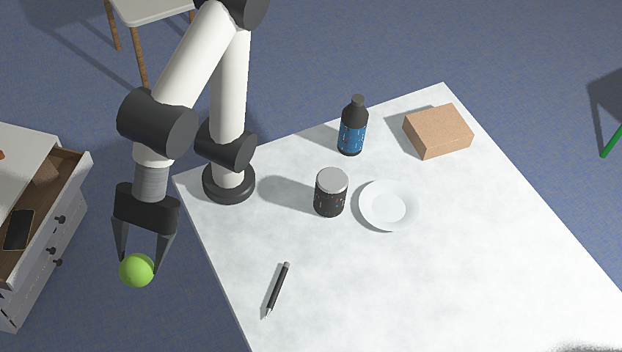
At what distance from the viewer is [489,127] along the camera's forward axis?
9.050ft

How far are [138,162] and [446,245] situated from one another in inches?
28.69

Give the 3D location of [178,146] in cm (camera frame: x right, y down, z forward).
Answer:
(-23.2, -5.2, 107.5)

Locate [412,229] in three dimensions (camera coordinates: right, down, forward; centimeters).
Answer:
(23.9, 12.5, 144.4)

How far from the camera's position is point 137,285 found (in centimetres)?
120.3

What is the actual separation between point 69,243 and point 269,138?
904mm

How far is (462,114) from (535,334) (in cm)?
62.7

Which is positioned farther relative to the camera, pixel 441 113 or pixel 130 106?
pixel 441 113

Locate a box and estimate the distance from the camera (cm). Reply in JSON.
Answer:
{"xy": [437, 131], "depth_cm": 156.0}

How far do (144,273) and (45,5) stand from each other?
7.726 ft

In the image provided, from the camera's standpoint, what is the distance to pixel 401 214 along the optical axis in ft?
4.796

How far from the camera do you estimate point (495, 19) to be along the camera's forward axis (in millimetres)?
3208

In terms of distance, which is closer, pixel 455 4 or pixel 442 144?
pixel 442 144

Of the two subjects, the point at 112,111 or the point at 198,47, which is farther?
the point at 112,111

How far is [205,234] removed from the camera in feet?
4.602

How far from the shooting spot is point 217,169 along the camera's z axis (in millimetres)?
1388

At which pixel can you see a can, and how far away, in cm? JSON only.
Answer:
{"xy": [330, 192], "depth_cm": 136.1}

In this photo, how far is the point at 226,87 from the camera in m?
1.203

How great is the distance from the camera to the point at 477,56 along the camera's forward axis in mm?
3030
